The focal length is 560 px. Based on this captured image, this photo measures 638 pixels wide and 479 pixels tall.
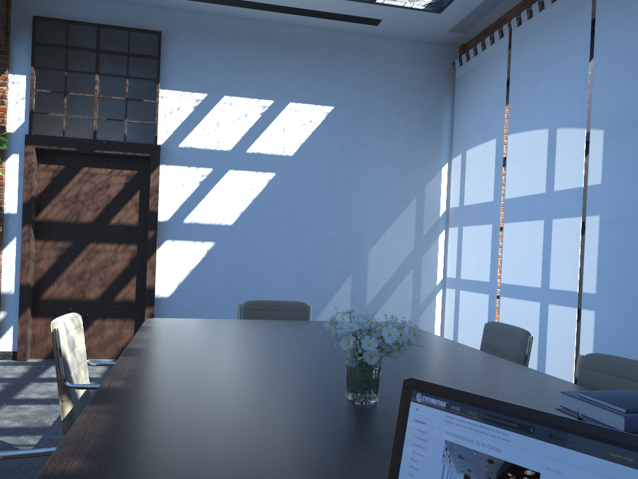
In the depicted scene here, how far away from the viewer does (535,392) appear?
2065mm

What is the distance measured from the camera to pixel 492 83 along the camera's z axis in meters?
6.25

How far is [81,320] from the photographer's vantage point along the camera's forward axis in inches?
119

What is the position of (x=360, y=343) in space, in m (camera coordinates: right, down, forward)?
(0.13, 0.33, 1.78)

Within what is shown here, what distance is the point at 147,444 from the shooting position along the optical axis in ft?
4.40

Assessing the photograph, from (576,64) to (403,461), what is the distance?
4.84 meters

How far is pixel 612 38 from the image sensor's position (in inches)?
175

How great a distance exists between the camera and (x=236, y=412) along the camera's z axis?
1640mm

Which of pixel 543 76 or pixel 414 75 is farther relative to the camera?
pixel 414 75

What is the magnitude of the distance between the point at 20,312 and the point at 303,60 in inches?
168

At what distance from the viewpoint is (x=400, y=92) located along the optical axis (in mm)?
7101

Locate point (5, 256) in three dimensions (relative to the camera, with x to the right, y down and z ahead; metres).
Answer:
(-3.38, 0.19, 6.09)

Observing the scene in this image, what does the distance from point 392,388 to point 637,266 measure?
2.87 metres

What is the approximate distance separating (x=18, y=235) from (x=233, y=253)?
2.32 metres

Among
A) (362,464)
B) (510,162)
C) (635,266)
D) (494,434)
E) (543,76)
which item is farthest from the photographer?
(510,162)

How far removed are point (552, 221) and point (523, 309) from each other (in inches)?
35.8

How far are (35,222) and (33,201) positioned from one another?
239mm

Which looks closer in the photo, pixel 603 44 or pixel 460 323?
pixel 603 44

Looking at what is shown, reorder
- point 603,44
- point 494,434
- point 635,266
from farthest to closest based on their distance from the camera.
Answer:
point 603,44 > point 635,266 > point 494,434

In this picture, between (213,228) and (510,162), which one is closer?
(510,162)

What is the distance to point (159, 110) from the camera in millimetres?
6470

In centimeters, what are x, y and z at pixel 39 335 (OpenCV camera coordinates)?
(-309, 106, 620)

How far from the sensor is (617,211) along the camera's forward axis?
428 cm
